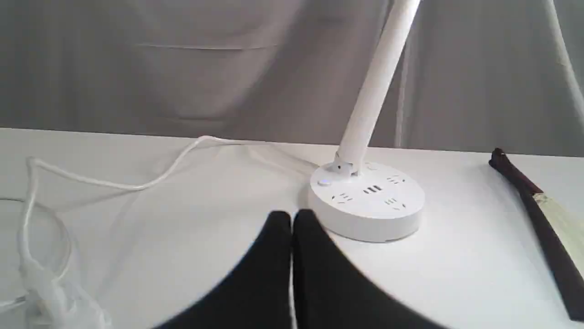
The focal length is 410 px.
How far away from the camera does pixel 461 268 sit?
432 millimetres

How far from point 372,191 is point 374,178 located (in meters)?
0.036

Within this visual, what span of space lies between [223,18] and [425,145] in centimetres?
82.7

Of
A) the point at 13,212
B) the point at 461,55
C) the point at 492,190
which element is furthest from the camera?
the point at 461,55

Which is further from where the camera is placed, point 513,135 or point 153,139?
point 513,135

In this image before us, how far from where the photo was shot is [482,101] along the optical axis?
143.0 centimetres

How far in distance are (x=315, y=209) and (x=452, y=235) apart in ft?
0.531

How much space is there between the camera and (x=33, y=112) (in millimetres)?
1470

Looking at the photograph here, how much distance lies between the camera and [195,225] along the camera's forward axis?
47.6cm

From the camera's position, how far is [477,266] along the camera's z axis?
436mm

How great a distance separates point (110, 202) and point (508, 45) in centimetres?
134.8

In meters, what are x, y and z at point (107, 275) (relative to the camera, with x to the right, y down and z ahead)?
(-0.173, 0.129, 0.398)

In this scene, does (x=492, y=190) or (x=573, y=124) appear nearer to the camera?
(x=492, y=190)

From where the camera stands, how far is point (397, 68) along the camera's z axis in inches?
54.39

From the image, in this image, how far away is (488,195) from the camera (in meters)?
0.577

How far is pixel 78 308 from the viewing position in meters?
0.316

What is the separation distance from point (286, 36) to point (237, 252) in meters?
1.079

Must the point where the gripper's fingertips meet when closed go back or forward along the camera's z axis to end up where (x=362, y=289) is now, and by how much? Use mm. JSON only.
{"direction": "back", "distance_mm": 47}

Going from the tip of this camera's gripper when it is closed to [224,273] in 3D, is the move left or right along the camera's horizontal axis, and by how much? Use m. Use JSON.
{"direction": "left", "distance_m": 0.063}

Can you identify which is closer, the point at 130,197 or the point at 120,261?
the point at 120,261

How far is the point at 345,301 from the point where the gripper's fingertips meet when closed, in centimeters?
5.3

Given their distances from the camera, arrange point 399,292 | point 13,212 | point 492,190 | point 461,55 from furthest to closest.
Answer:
point 461,55
point 492,190
point 13,212
point 399,292

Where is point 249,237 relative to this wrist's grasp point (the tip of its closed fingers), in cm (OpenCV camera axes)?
(-4.4, 7.9, 33.8)

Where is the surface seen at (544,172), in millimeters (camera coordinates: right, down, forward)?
(405, 50, 652)

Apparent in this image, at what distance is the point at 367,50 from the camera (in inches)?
53.68

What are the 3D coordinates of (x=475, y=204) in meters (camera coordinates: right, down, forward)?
(0.251, 0.085, 0.553)

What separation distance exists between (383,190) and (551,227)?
0.199 metres
